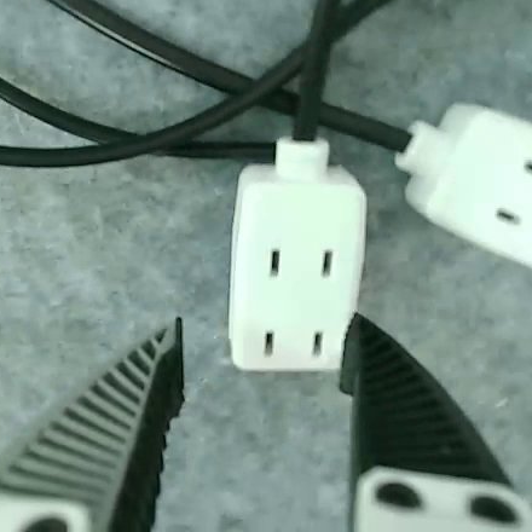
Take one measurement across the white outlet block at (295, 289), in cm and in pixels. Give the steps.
Real span ≈ 5.6 cm
Opposite edges: (292, 370), (303, 142)
Apparent span = √((303 − 292)² + (370 − 142)²) = 228 px
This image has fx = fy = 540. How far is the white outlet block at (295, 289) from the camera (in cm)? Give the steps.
Depth = focal length × real span / apparent span = 540 × 5.6 / 228 = 13.3 cm
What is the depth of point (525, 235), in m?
0.128
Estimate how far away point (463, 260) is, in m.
0.151
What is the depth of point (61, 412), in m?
0.093
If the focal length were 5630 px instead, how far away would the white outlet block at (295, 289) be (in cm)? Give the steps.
Depth = focal length × real span / apparent span = 5630 × 5.6 / 228 = 138.3 cm
